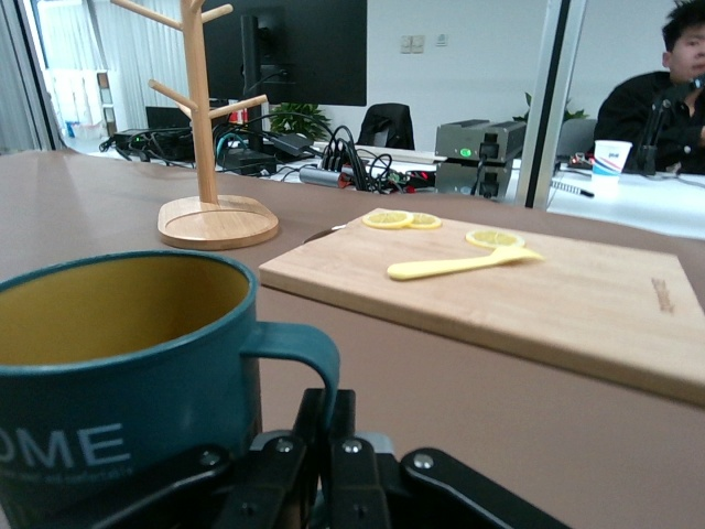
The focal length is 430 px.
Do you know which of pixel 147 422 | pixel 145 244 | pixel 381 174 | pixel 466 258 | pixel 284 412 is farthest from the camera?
pixel 381 174

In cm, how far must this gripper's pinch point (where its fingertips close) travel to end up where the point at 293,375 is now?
9.4

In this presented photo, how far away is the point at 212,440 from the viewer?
10.8 centimetres

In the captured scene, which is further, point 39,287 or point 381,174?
point 381,174

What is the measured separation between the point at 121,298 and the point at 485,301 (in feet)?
0.796

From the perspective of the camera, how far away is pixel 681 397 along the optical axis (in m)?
0.238

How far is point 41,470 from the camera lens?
0.090 m

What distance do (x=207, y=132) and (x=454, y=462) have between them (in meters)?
0.558

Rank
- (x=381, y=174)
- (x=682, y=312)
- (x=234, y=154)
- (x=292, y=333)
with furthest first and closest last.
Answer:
(x=234, y=154), (x=381, y=174), (x=682, y=312), (x=292, y=333)

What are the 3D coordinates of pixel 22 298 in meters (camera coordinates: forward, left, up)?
(0.129, 0.102, -0.009)

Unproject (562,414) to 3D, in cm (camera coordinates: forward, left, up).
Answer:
(22.7, -11.0, -7.8)

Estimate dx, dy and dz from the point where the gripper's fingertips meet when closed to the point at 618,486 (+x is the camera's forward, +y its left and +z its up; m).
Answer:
(0.021, -0.125, -0.033)

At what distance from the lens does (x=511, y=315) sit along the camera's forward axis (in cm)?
29.5

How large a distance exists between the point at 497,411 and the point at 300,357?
0.153 metres

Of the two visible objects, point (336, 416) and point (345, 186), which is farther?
point (345, 186)

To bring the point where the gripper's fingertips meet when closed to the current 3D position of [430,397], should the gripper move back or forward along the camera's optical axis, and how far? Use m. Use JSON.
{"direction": "forward", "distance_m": 0.074}

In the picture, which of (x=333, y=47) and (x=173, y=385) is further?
(x=333, y=47)

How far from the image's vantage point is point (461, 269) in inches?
14.31

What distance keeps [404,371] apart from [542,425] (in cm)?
8.0

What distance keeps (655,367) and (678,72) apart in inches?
66.13

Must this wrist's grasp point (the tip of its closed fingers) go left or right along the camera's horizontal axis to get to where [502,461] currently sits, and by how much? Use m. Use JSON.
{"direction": "right", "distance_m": 0.079}

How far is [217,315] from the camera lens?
147 mm

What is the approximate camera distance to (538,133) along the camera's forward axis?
0.537m

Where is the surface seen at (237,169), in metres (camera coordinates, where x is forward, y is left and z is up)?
(0.929, 0.258, 0.218)

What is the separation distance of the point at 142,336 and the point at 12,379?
0.071 meters

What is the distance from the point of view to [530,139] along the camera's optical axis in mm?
545

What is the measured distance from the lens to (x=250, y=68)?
105.5 centimetres
